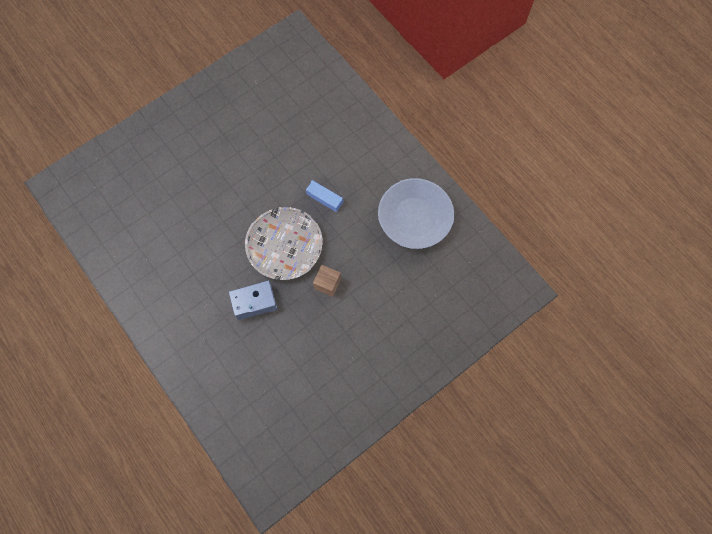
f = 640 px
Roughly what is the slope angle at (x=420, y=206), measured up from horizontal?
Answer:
roughly 0 degrees
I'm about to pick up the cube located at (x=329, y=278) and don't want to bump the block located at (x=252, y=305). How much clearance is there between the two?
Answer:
roughly 7.5 centimetres
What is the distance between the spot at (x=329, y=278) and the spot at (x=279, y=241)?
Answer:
roughly 13.0 centimetres
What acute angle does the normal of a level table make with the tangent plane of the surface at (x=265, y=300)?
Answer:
roughly 90 degrees
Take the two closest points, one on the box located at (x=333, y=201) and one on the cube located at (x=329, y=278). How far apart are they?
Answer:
roughly 12.0 centimetres
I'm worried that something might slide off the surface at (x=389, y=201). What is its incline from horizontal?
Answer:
roughly 35 degrees
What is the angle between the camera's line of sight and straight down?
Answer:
roughly 18 degrees
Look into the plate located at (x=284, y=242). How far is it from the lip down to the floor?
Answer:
roughly 1.4 centimetres
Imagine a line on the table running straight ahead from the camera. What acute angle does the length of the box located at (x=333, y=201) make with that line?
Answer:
roughly 57 degrees
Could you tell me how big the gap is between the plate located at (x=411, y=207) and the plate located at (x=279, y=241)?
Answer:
roughly 10.8 centimetres
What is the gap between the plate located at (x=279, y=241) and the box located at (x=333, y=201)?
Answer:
roughly 3.8 centimetres
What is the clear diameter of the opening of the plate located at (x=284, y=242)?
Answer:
roughly 13.4 centimetres
